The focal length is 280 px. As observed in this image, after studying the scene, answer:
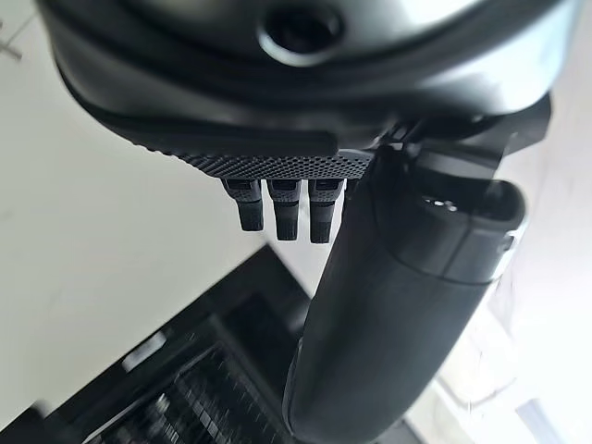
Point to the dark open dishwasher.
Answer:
(203, 388)

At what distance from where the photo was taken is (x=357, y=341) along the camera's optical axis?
0.078 metres

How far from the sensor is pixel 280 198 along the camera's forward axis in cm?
14.8

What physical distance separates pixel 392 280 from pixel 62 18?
0.252 feet

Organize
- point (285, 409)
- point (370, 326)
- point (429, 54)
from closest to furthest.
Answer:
1. point (429, 54)
2. point (370, 326)
3. point (285, 409)

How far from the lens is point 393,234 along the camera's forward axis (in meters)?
0.063

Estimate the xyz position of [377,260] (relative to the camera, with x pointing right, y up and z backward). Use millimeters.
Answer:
(16, -7, -67)

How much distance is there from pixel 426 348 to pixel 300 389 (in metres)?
0.048

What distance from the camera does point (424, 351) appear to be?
0.243 feet

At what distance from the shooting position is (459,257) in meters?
0.059

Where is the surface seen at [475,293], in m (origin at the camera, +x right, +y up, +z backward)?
(0.038, -0.014, -0.064)

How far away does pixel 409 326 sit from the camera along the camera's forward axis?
71mm

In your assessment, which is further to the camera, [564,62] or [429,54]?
[564,62]

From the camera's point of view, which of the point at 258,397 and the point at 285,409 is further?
the point at 258,397

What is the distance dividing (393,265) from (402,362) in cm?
3.1

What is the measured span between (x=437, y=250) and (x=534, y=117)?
1.30 inches

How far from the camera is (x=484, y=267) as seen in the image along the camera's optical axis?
0.196 feet

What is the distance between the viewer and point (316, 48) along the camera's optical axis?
0.044 metres
